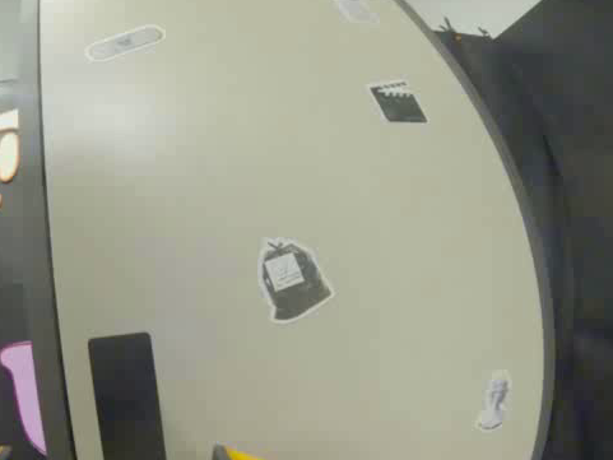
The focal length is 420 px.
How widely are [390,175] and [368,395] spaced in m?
0.156

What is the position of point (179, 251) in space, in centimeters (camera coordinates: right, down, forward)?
(-6.8, 1.3, 21.7)

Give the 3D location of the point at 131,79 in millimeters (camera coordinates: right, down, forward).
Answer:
(-106, -120, 249)

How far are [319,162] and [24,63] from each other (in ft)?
0.730

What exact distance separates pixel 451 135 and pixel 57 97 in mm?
288

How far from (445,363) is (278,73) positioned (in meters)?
0.244

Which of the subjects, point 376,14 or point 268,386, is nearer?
point 268,386

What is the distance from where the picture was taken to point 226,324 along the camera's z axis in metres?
0.211

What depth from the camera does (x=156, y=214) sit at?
0.220m

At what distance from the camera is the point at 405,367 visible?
0.775ft

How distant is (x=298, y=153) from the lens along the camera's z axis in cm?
26.2

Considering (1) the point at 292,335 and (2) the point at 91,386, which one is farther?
(1) the point at 292,335

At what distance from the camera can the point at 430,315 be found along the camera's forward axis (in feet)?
0.829

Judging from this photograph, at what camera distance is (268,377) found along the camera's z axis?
209 mm

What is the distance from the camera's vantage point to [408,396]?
23.1cm

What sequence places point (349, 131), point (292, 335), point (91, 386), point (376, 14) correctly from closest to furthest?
point (91, 386), point (292, 335), point (349, 131), point (376, 14)

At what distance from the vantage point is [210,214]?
23.0 centimetres

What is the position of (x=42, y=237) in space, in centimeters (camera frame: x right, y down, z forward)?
(-14.2, 0.2, 19.5)

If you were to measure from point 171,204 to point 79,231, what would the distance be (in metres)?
0.055

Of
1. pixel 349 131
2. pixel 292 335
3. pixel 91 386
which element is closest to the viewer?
pixel 91 386

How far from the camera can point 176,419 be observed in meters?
0.186

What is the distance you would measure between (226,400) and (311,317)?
0.225 feet

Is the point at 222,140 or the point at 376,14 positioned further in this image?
the point at 376,14
